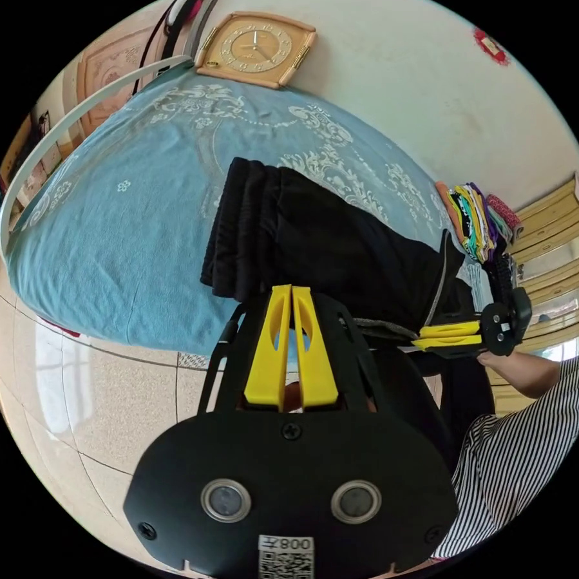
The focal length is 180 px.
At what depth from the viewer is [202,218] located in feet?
0.718

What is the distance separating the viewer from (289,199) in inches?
9.10

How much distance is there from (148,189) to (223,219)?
0.499 feet

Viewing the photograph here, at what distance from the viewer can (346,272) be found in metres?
0.256

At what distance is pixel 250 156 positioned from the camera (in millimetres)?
288

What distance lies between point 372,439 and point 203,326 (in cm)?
19.5

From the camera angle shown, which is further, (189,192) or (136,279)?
(189,192)

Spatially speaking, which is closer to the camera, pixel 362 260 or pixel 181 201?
pixel 181 201

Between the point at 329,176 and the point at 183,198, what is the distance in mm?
308

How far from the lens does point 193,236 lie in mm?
208

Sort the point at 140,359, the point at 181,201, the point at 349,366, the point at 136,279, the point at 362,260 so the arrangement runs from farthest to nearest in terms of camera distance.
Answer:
1. the point at 140,359
2. the point at 362,260
3. the point at 181,201
4. the point at 136,279
5. the point at 349,366

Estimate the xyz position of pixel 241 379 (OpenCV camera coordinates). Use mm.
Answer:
(-20, 36, 66)

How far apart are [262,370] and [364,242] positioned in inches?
11.17

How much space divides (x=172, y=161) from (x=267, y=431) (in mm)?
366

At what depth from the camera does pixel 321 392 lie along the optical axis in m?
0.063

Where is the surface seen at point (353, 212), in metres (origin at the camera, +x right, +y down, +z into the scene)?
(0.112, -0.135, 0.291)

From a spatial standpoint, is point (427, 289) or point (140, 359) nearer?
point (427, 289)

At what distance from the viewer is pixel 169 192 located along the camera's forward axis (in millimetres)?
209

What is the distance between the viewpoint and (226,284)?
0.584ft

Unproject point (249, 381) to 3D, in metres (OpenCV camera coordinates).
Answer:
(-0.016, 0.037, 0.066)

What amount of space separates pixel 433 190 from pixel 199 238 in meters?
1.219

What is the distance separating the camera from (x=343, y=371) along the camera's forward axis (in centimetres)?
6.9

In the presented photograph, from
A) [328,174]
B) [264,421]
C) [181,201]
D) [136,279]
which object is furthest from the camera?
[328,174]
